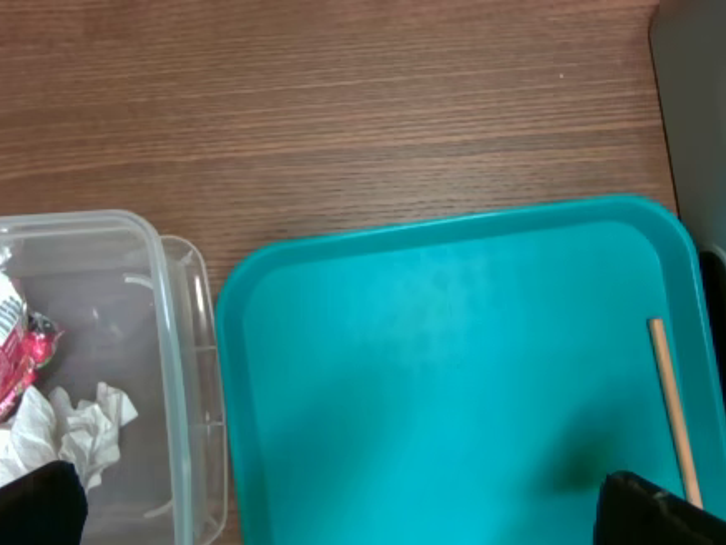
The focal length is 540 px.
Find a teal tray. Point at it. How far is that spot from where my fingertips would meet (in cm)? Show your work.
Where the fingertips would meet: pixel (336, 491), depth ~ 9.5 cm
Teal tray: pixel (446, 399), depth ~ 34.0 cm
Ahead = object depth - fingertip depth = 34.0 - 9.5 = 24.5 cm
Right of the fingertips ~ 6.6 cm
Down from the fingertips ~ 2.9 cm
Distance = sqrt(ahead**2 + right**2 + down**2) = sqrt(24.5**2 + 6.6**2 + 2.9**2) = 25.5 cm
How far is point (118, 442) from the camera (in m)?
0.327
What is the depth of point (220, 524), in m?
0.327
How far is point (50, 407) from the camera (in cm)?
28.8
